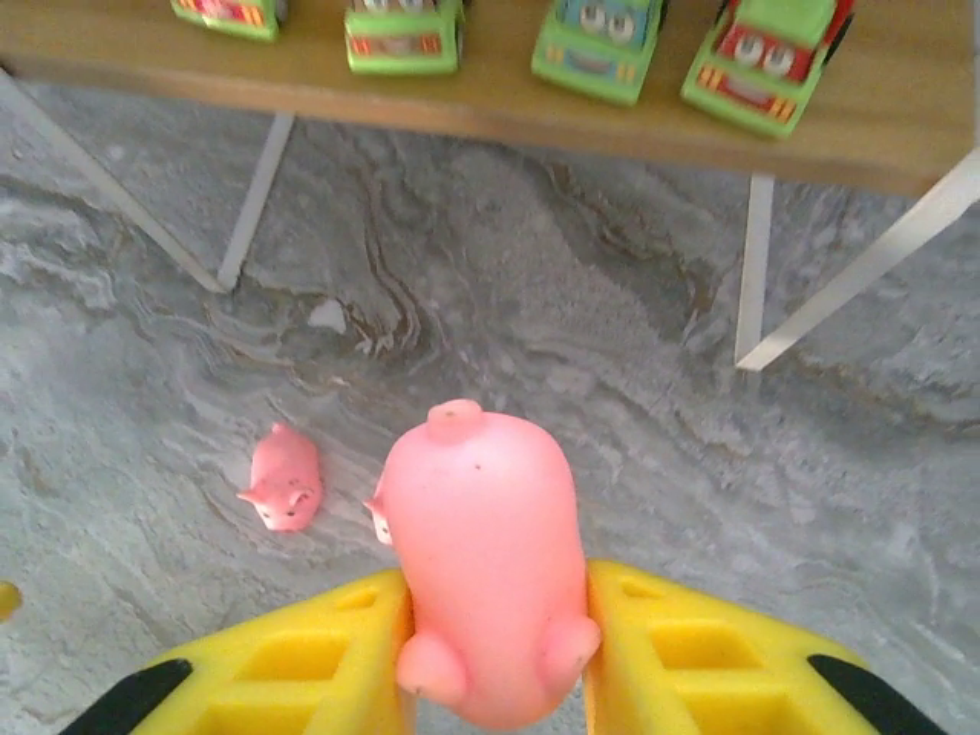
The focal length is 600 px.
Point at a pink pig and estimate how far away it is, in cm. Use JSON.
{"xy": [475, 512], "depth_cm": 7.6}
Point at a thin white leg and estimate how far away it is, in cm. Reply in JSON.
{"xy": [951, 198], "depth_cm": 15.2}
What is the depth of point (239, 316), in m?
0.33
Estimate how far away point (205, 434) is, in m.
0.31
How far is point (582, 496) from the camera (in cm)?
28.9
